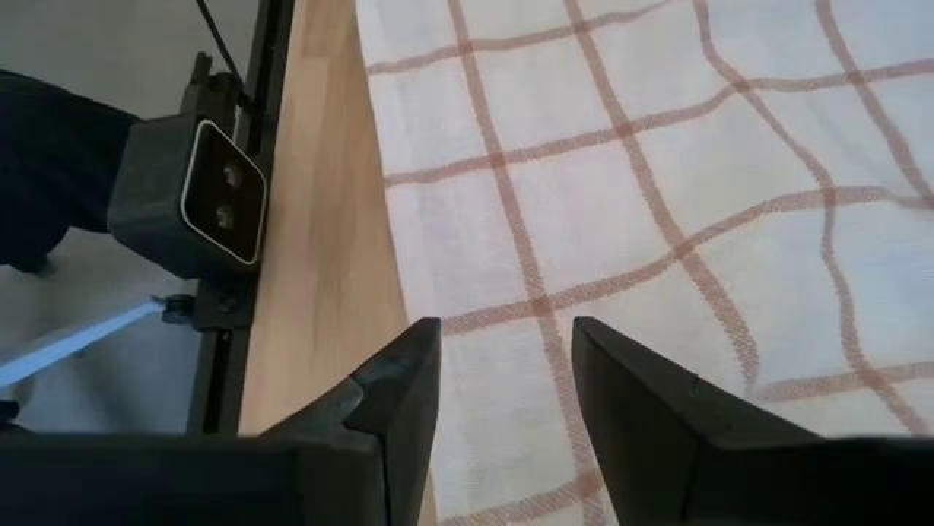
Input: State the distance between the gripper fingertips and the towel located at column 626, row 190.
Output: 10.9cm
